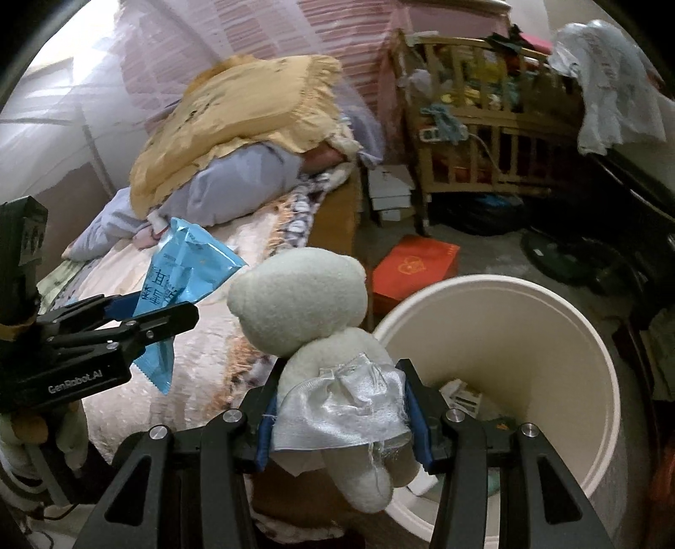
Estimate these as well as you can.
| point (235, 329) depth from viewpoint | 27 cm. |
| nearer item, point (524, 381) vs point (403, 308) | Point (403, 308). |
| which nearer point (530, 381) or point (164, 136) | Point (530, 381). |
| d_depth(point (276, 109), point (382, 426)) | 31 cm. |
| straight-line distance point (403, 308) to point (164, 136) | 76 cm. |
